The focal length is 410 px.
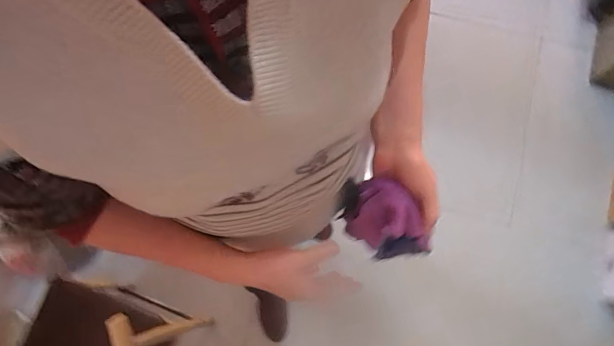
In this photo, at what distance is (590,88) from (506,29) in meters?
0.45

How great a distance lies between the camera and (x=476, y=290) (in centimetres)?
159.4

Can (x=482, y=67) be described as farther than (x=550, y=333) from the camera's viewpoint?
Yes

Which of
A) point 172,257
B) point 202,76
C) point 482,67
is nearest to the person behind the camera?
point 202,76

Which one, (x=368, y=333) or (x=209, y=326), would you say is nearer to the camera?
(x=209, y=326)

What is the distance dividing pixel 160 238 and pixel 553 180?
5.081 feet

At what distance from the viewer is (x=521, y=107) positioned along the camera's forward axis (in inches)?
65.84

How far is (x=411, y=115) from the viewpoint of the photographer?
19.62 inches

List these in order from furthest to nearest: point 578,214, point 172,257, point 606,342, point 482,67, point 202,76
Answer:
1. point 482,67
2. point 578,214
3. point 606,342
4. point 172,257
5. point 202,76

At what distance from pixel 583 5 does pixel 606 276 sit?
1.12m

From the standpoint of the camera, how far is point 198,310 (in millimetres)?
1452

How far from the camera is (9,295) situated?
1487 mm

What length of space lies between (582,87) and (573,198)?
0.47 metres

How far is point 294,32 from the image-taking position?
272mm

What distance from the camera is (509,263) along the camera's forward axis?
1.57m

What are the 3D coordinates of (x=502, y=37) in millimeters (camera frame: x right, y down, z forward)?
(884, -612, 1837)

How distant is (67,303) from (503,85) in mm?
1772

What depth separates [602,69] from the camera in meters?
1.62

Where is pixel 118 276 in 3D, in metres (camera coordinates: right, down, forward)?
(-0.742, 0.406, 1.600)

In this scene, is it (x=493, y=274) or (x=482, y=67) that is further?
(x=482, y=67)

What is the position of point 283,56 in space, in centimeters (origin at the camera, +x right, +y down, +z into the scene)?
(-1.6, -7.9, 27.8)

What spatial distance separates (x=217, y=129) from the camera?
0.946ft

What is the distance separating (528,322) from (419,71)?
4.483 feet
